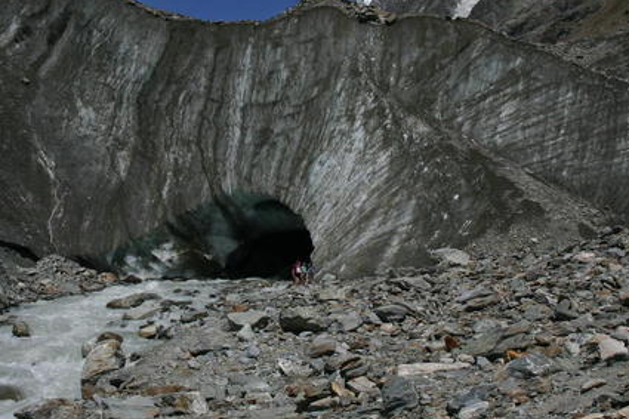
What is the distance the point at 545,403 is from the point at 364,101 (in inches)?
739

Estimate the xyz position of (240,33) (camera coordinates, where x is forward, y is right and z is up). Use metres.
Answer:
(30.43, -2.91, 6.89)

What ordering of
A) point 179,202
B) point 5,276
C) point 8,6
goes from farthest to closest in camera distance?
point 8,6
point 179,202
point 5,276

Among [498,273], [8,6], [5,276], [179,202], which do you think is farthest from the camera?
[8,6]

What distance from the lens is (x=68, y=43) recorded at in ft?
109

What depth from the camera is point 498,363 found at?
12061 mm

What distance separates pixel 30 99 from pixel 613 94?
22412mm

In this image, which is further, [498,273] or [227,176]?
[227,176]

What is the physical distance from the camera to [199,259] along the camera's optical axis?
1164 inches

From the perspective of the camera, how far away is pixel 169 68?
31.6 metres

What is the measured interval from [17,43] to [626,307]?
28777mm

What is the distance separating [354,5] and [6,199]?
14818 mm

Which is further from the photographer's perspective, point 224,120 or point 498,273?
point 224,120

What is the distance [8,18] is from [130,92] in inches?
292

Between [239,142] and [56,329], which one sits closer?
[56,329]

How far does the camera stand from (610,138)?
23235 millimetres

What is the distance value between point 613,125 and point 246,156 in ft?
41.0

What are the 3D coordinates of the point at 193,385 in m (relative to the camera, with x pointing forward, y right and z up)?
(14.28, -2.23, -3.22)

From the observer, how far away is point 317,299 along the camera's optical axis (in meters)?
19.5

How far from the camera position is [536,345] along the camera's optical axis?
12.2 metres

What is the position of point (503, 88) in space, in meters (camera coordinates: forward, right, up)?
(25.39, 5.99, 3.87)

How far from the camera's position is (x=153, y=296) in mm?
23282

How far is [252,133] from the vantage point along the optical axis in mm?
29174
